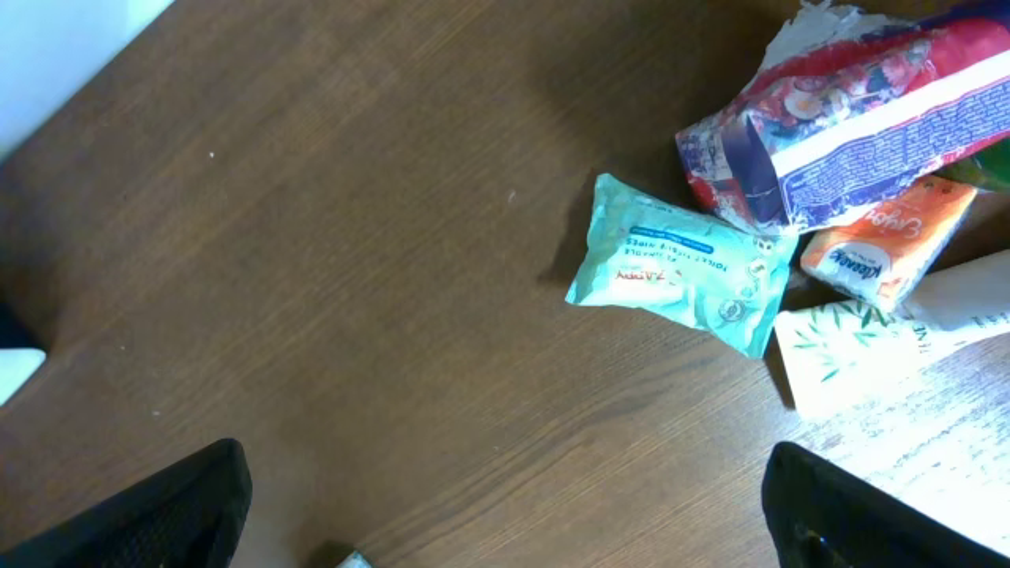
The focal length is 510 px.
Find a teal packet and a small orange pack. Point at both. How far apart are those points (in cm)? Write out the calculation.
Teal packet: pixel (674, 265), depth ≈ 30.4 cm
Small orange pack: pixel (871, 257), depth ≈ 28.0 cm
Gap across the image ≈ 10.2 cm
Depth gap = 30.4 - 28.0 = 2.4 cm
Straight-line distance = √(gap across the image² + depth gap²) = √(10.2² + 2.4²) = 10.5 cm
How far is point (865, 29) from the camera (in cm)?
22.3
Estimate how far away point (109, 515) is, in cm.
6.6
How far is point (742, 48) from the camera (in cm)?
32.4
